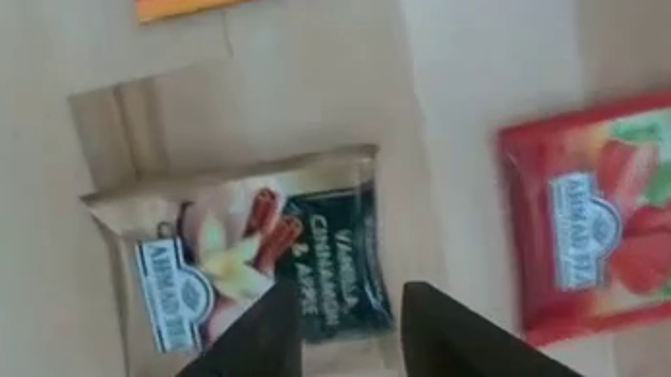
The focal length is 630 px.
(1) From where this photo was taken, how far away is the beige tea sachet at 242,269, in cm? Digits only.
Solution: 16.9
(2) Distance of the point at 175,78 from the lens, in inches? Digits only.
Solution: 6.2
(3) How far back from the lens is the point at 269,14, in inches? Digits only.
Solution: 6.2
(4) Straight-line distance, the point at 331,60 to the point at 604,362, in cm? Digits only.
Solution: 11.9
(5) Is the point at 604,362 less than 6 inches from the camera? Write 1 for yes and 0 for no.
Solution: 0
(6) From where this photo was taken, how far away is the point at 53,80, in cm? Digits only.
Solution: 15.5
